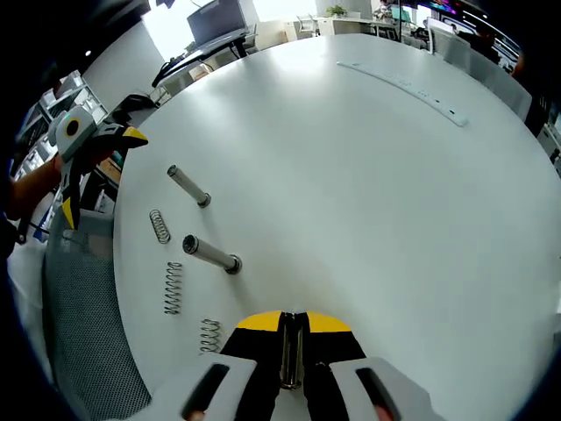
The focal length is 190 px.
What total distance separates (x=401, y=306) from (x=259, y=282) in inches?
4.48

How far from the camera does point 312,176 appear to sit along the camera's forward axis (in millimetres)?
173

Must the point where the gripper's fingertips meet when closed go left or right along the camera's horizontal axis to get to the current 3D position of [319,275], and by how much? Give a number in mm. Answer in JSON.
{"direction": "right", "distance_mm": 19}

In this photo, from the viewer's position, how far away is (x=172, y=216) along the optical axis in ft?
0.639

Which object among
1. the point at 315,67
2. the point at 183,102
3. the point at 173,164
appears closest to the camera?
the point at 173,164

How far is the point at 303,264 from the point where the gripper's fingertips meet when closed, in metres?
0.035

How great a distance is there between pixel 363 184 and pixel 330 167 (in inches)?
1.47

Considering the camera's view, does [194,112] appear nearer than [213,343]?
No

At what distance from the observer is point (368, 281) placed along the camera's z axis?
125mm

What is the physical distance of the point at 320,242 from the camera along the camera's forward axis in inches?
5.73

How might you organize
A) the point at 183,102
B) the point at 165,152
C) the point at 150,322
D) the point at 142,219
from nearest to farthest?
the point at 150,322 → the point at 142,219 → the point at 165,152 → the point at 183,102

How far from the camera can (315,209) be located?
158mm

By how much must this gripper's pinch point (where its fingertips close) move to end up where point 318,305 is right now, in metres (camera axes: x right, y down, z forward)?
(0.018, -0.002, 0.000)

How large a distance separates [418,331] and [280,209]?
157mm

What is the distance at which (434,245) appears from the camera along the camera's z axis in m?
0.121

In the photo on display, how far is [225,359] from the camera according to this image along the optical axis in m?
0.054

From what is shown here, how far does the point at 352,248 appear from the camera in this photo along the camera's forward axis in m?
0.138

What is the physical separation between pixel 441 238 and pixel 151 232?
1.049 feet

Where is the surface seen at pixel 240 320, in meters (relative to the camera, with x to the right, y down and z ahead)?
(-0.039, 0.078, 0.132)

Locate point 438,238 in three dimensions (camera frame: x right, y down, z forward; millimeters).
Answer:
(129, 12, 122)

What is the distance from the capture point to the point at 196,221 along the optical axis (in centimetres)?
18.2

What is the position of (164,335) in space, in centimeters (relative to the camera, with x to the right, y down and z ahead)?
(-13.0, 11.6, 13.5)

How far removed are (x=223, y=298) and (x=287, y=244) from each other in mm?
73

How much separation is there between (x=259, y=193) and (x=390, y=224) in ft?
0.403

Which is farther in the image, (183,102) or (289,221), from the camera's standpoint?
(183,102)

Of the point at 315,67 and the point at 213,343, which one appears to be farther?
the point at 315,67

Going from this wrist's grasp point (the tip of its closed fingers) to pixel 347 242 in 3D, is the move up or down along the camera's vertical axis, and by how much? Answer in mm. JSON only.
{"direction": "up", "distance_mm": 47}
